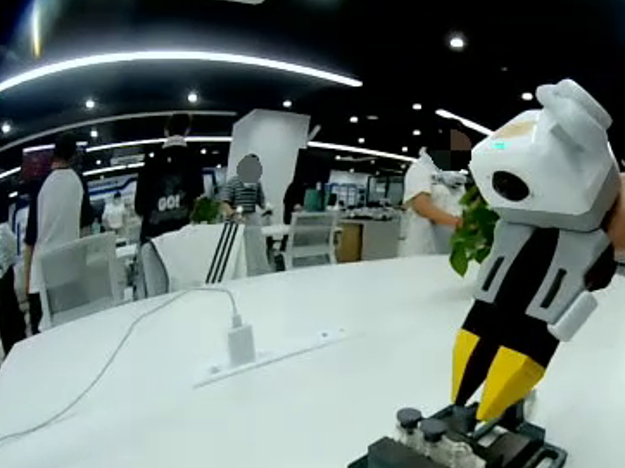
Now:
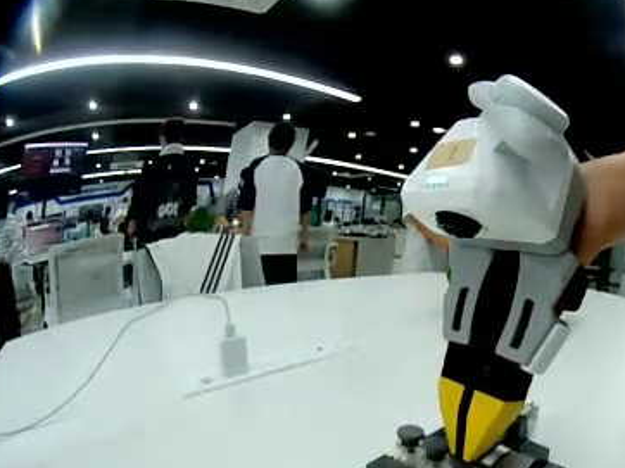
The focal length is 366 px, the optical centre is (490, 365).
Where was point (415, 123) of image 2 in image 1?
[417, 106]
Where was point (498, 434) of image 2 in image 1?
moved
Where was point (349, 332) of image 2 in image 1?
[354, 317]
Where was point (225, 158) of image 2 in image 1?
[226, 147]
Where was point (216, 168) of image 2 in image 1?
[218, 157]
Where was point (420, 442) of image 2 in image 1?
[418, 424]
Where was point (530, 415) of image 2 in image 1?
[528, 397]
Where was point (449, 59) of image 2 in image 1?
[450, 42]
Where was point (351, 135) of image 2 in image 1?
[353, 119]
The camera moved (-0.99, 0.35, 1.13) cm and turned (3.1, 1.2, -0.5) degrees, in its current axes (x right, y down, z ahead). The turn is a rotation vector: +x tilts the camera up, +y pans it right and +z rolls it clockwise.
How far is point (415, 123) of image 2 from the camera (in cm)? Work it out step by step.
In image 1: (417, 106)
Lens distortion: too large to triangulate
Depth by eye ~ 496.4 cm
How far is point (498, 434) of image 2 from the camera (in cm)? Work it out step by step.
In image 1: it moved, so can't triangulate
Depth by eye ~ 20.7 cm
